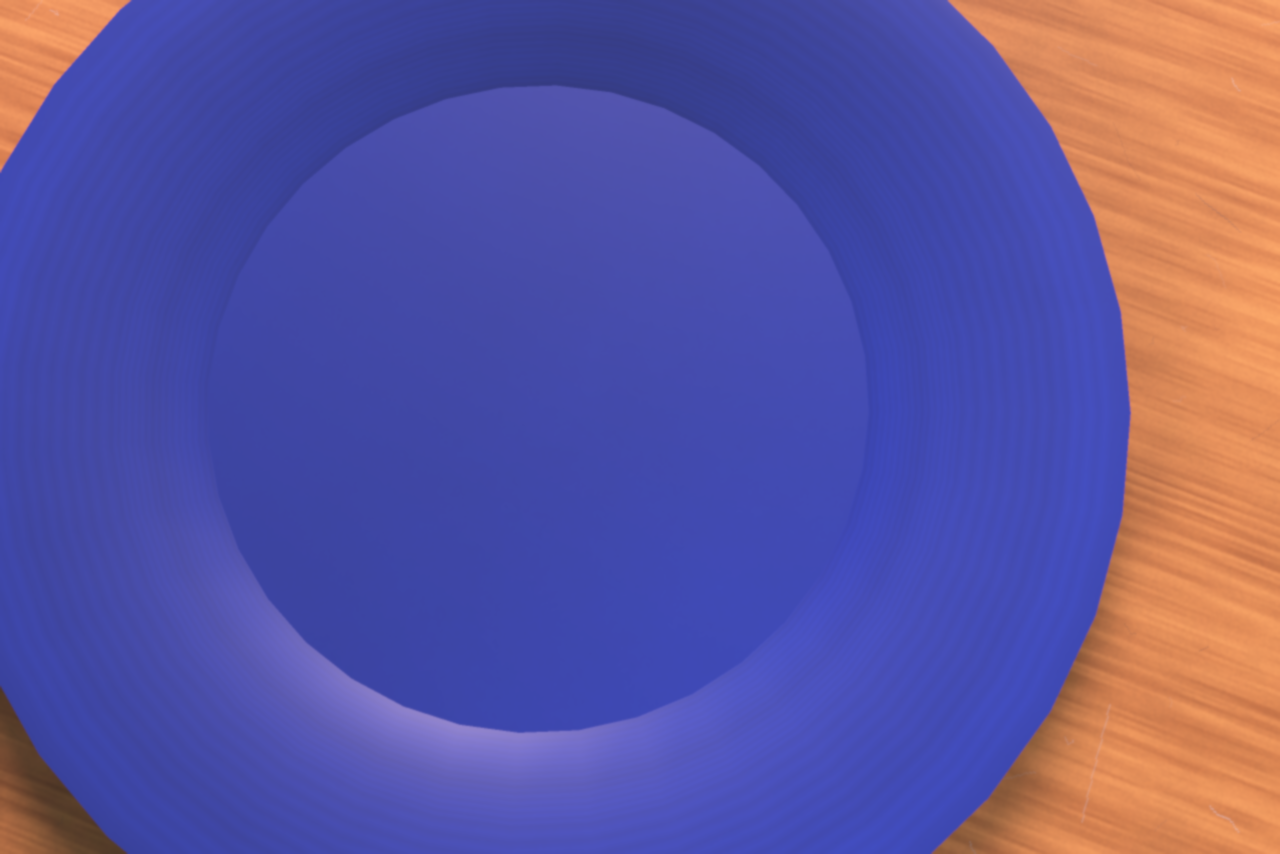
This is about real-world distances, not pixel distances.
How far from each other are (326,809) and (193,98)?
13.8 centimetres

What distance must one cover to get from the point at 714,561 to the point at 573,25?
109 millimetres

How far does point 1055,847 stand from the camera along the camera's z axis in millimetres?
317

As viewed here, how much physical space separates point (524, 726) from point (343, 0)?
0.477 feet

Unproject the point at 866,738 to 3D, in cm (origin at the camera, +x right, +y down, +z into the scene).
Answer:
(4.1, 5.6, 31.0)

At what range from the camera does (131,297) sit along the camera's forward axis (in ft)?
1.073

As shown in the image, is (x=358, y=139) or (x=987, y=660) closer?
(x=987, y=660)

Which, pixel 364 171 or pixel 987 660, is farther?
pixel 364 171

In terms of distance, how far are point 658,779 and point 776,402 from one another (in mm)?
75

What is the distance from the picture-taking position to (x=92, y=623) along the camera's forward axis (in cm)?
31.4

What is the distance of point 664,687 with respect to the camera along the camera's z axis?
31.9 centimetres

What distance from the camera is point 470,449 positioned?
0.327 metres

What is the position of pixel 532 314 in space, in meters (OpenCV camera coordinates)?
(-0.021, -0.022, 0.332)

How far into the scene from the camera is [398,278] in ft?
1.094

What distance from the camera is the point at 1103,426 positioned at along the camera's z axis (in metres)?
0.318

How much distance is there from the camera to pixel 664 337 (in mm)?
331

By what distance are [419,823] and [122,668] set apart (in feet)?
0.201

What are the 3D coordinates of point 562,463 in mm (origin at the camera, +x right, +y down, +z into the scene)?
(-15, 7, 327)

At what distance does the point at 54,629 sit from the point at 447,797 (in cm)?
7.8

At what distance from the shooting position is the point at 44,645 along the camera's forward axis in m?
0.311
